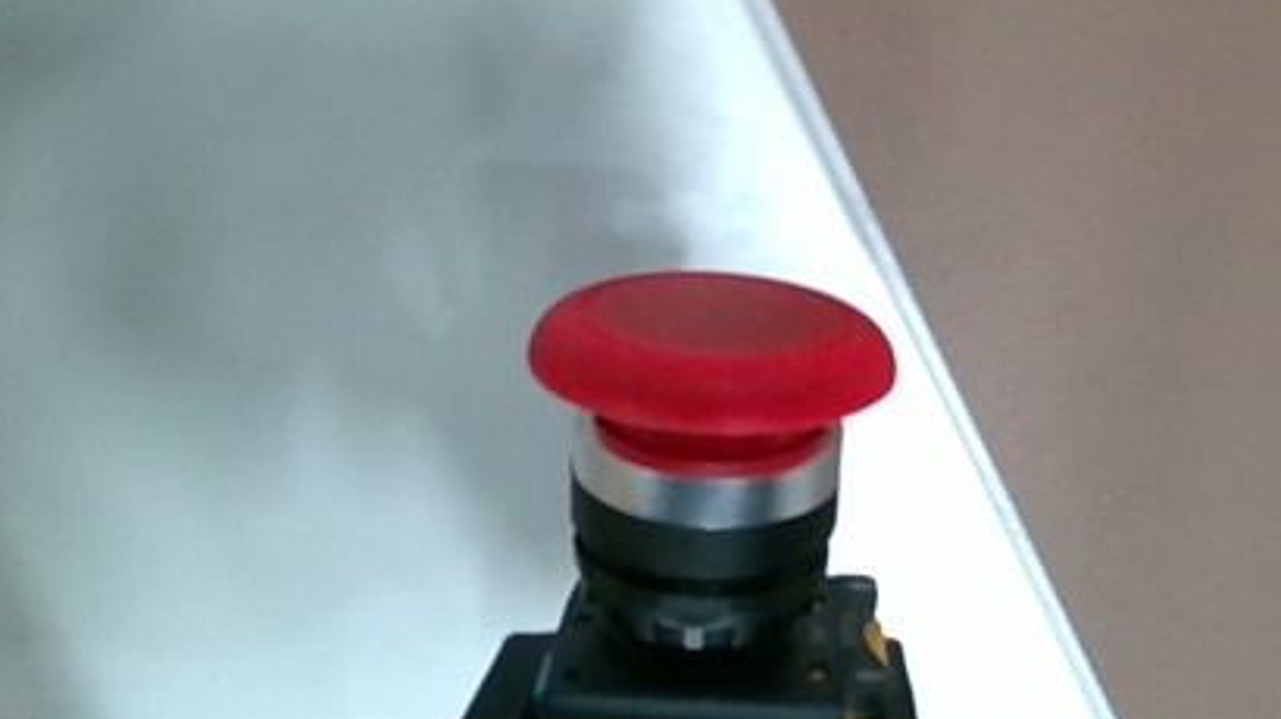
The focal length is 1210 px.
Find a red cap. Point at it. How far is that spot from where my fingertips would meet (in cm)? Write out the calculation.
Where the fingertips would meet: pixel (709, 711), depth ≈ 16.4 cm
Red cap: pixel (707, 373), depth ≈ 12.4 cm
Ahead = object depth − fingertip depth = 12.4 − 16.4 = -4.0 cm
Right of the fingertips ≈ 0.2 cm
Down from the fingertips ≈ -4.9 cm
Total distance = √(ahead² + right² + down²) = √((-4.0)² + 0.2² + (-4.9)²) = 6.3 cm
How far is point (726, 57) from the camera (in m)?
0.336
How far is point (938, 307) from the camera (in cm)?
35.2
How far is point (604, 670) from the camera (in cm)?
13.0
